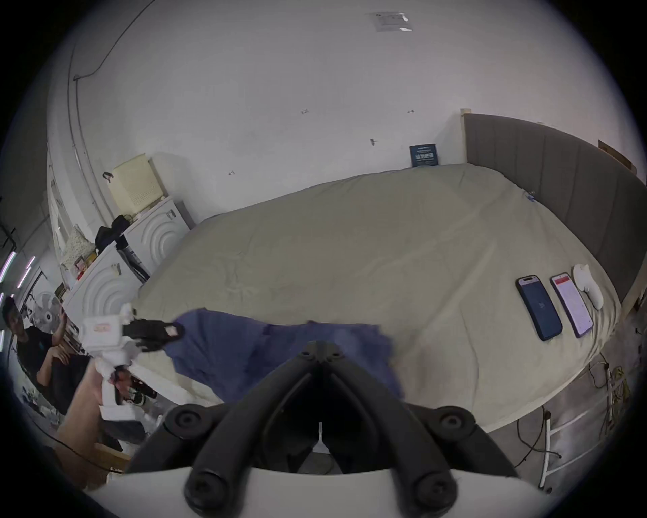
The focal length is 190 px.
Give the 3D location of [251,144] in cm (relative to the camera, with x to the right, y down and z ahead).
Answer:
(-47.4, -75.3, 105.3)

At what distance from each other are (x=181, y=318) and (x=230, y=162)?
122.1cm

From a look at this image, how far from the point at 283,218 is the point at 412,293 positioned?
653 millimetres

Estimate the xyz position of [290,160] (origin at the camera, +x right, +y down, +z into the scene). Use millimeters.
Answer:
(-213, -632, 1111)

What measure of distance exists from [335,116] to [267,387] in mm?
1225

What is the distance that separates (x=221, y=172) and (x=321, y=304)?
1.315m

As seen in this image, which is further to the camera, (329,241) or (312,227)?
(312,227)

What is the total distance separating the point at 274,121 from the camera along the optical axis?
952 mm

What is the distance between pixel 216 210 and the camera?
1.402 m

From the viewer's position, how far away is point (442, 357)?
24.1 cm

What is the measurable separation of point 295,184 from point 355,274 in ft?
3.183

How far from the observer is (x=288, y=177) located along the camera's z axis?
46.52 inches

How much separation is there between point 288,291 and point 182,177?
1.547 m

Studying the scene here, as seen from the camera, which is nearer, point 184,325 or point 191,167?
point 184,325

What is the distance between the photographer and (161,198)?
123.1 cm

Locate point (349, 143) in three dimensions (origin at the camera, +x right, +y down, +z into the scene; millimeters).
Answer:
(158, -694, 1006)

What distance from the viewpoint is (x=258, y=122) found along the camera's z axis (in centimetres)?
95.8

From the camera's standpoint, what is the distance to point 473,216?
0.449 metres

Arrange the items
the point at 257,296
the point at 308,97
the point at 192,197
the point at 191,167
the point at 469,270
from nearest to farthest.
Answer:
the point at 469,270
the point at 257,296
the point at 308,97
the point at 191,167
the point at 192,197

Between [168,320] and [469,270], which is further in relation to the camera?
[168,320]

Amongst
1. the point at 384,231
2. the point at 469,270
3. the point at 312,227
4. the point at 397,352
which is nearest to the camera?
the point at 397,352

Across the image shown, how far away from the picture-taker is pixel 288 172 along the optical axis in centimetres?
116.3

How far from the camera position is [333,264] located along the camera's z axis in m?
0.490
